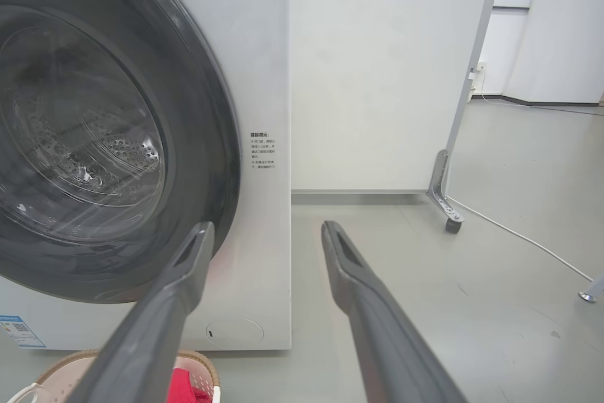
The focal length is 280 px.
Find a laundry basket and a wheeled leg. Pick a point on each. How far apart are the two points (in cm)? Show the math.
Laundry basket: at (57, 381), depth ≈ 42.3 cm
Wheeled leg: at (435, 195), depth ≈ 105.7 cm
Gap in the image plane ≈ 102.7 cm
Depth gap = 105.7 − 42.3 = 63.4 cm
Distance = √(gap in the image plane² + depth gap²) = √(102.7² + 63.4²) = 120.7 cm
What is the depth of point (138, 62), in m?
0.298
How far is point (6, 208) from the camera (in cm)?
41.0
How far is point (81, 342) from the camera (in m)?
0.575
